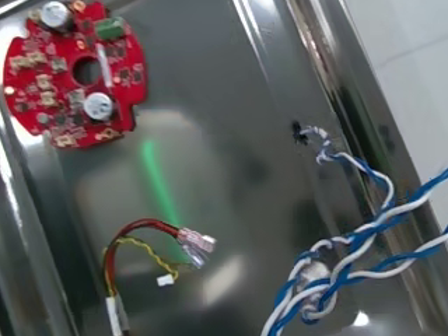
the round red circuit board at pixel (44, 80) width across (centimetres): 8.8
